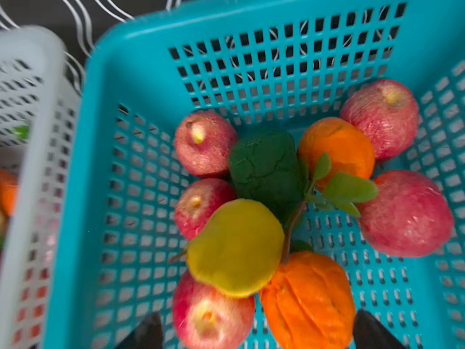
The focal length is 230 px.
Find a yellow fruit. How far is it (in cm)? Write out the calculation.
Position in the image: (235, 251)
Edges: (210, 284), (270, 211)
Span in the image = √((270 − 210)² + (284 − 211)²) = 94 px
Real span ≈ 5.3 cm
Distance = focal length × real span / span in the image = 230 × 5.3 / 94 = 13.0 cm
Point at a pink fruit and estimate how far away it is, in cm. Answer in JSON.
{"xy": [406, 222], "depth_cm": 14.7}
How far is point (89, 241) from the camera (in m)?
0.127
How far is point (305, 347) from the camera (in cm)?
14.5
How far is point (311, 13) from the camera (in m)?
0.151
